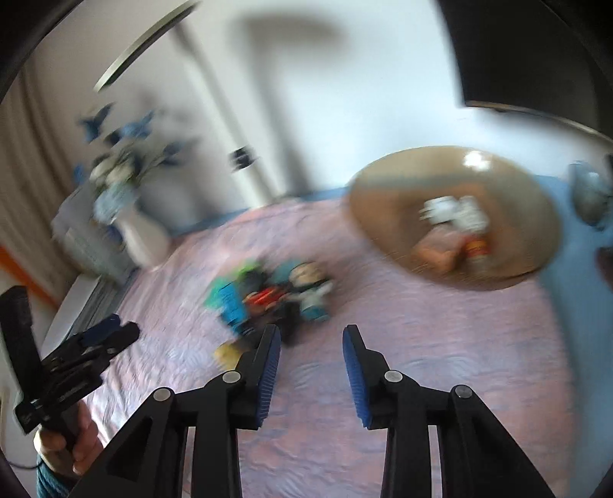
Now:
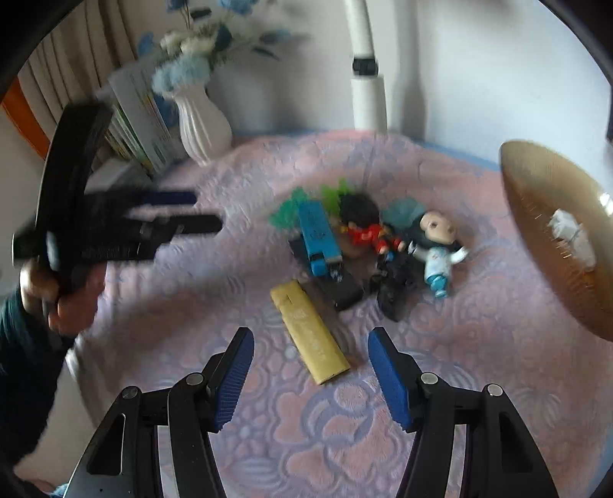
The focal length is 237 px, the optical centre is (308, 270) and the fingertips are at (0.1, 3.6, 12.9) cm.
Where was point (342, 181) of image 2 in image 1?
[244, 260]
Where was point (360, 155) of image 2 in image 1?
[257, 232]
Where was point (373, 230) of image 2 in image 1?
[264, 293]
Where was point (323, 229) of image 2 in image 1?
[236, 302]
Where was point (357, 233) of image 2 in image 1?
[253, 299]
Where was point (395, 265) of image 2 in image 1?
[284, 310]
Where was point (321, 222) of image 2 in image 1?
[234, 298]
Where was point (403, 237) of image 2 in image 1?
[285, 290]
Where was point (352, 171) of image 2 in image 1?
[252, 249]
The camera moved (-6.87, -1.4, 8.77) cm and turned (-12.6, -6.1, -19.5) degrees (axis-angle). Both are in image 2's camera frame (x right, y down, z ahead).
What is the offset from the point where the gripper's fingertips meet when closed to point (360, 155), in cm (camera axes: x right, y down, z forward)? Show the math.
In image 1: (257, 232)
Lens distortion: too large to triangulate
Depth ≈ 26.5 cm
Right of the camera ≈ 6.5 cm
Down from the camera ≈ -14.3 cm
Offset = (right, down, depth) − fingertips = (6.5, -14.3, 26.5) − (0.1, 3.6, 12.9) = (6.4, -17.9, 13.6) cm
Would closing now pinch that exact spot? no
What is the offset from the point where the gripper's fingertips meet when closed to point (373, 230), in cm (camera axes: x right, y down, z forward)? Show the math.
In image 1: (264, 293)
Lens distortion: small
Corrected for the turn = (264, 293) rotated by (12.6, 6.1, 19.5) degrees = (293, 230)
Disparity in x = 293 − 373 = -80 px
Pixels from centre = 293 − 308 = -15 px
Depth = (focal length × move right − pixels from centre × move ahead) ÷ disparity = (237 × (-6.87) − (-15) × 8.77) ÷ (-80) = (-1628.19 − (-131.55)) ÷ (-80) = -1496.64 ÷ (-80) = 18.7 cm
Right of the camera ≈ 5.3 cm
Down from the camera ≈ -3.3 cm
Offset = (right, down, depth) − fingertips = (5.3, -3.3, 18.7) − (0.1, 3.6, 12.9) = (5.2, -6.9, 5.8) cm
Would closing now pinch that exact spot? no
